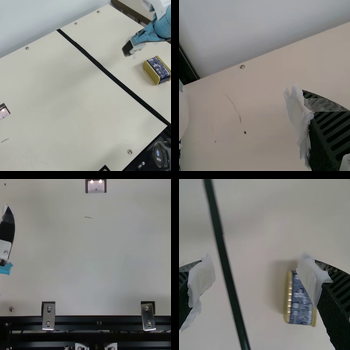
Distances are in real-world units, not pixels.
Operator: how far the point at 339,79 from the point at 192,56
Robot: Approximately 14.4 inches.
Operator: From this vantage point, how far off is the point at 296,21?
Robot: Approximately 20.9 inches.
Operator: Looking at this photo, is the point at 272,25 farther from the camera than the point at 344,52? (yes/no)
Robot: Yes.
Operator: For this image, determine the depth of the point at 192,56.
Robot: Approximately 19.6 inches.
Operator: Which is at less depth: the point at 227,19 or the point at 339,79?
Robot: The point at 339,79.
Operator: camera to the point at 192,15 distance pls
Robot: Approximately 17.5 inches.
